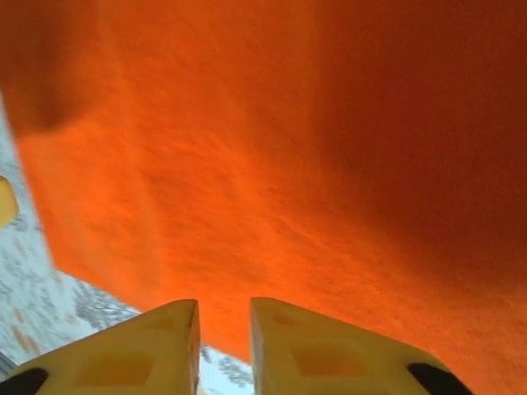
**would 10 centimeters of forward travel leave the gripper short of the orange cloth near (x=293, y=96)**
no

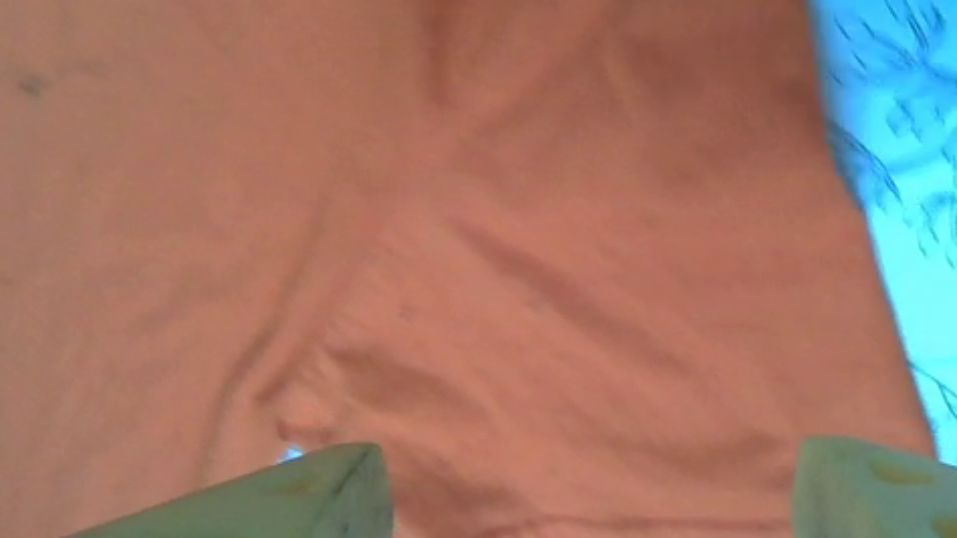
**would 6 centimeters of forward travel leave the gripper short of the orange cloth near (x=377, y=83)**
yes

